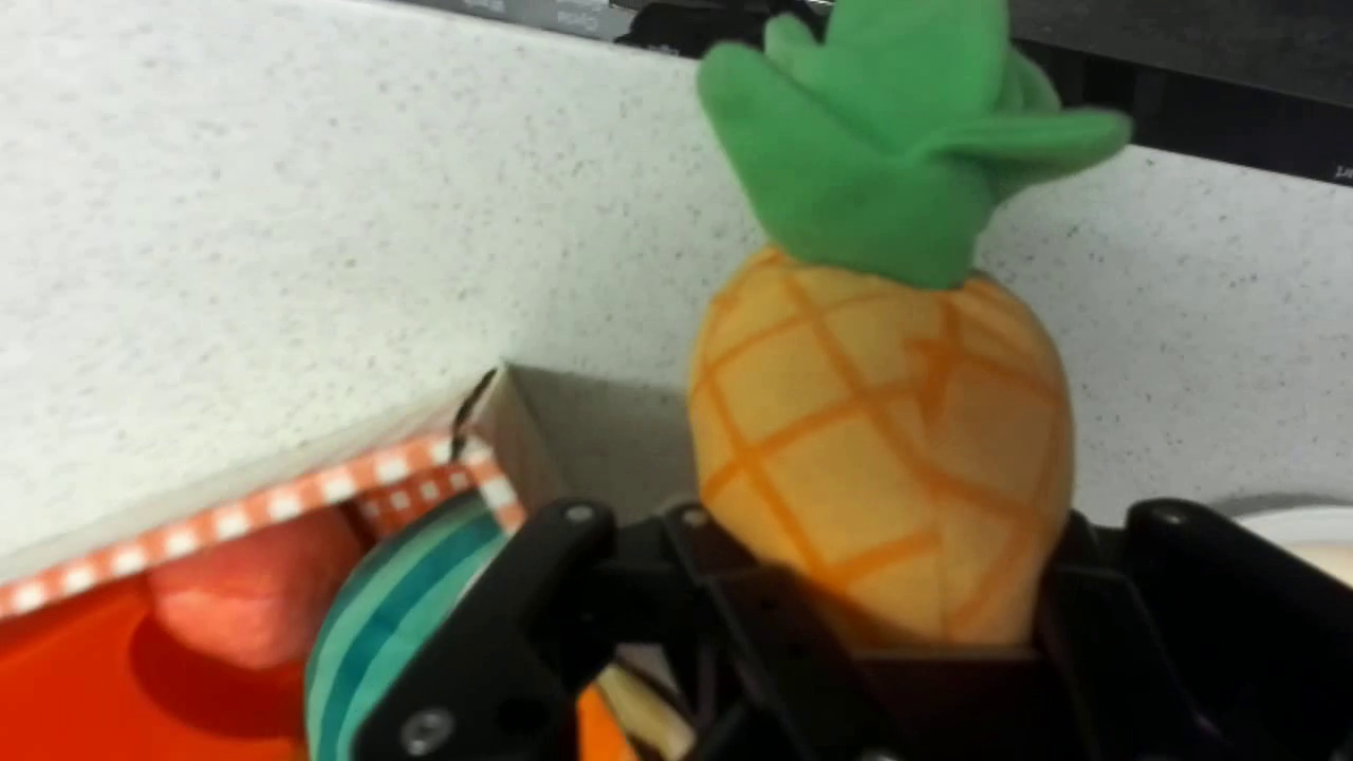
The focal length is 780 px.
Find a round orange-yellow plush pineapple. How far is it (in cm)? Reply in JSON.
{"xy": [881, 413], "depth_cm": 11.3}
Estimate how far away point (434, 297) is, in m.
0.227
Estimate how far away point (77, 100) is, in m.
0.202
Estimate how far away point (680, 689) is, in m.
0.119
